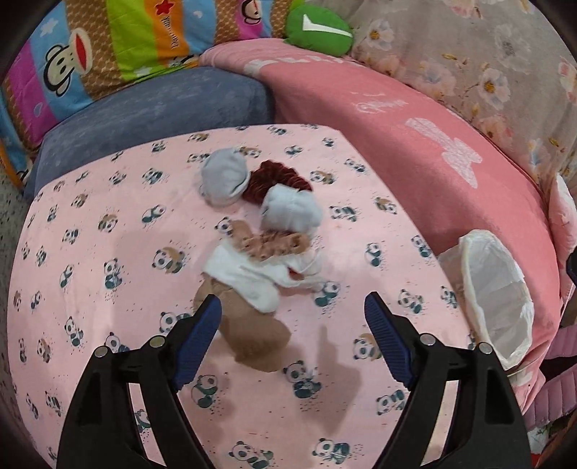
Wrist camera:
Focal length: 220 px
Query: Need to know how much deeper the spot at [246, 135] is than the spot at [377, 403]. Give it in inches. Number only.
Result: 7.3
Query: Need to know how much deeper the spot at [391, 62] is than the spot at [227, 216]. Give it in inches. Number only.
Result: 19.7
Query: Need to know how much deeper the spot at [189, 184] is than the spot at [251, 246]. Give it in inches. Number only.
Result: 3.3
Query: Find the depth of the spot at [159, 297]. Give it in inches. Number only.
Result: 7.0
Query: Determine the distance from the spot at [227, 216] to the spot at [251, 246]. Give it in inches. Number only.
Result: 3.3
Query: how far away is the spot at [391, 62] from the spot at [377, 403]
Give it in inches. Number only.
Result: 47.7
